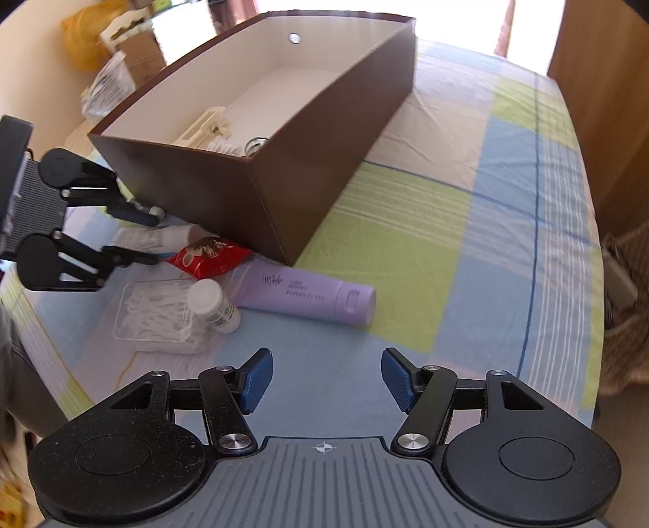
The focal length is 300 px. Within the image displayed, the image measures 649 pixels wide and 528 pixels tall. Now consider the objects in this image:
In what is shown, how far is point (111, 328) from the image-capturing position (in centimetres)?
24.2

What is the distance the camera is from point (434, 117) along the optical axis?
0.328 metres

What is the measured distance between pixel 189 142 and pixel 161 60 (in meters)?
1.032

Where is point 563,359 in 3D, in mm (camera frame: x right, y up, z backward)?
(196, -63, -185)

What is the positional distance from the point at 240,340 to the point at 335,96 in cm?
19.7

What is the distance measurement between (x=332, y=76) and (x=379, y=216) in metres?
0.288

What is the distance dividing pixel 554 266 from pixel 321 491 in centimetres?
28.3

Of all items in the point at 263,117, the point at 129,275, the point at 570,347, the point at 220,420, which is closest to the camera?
the point at 220,420

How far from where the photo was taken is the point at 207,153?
6.16 inches

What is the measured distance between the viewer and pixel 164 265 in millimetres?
268

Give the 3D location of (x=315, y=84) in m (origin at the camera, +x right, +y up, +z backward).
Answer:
(-0.012, 0.293, -0.384)

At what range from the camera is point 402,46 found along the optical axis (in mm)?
255

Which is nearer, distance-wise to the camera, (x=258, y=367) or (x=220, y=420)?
(x=220, y=420)

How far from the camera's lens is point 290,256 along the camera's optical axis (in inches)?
9.46

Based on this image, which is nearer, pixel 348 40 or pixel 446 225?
pixel 446 225

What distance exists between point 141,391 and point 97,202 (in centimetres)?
22.9

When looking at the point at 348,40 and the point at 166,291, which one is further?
the point at 348,40

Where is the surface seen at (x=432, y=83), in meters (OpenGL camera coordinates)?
(0.165, 0.301, -0.369)

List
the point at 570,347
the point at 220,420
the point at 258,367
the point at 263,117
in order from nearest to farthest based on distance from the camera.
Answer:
the point at 220,420 < the point at 258,367 < the point at 570,347 < the point at 263,117

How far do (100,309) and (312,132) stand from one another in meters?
0.268

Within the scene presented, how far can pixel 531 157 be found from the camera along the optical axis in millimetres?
285

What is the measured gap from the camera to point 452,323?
21.5 cm

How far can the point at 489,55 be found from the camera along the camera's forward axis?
42.4 cm
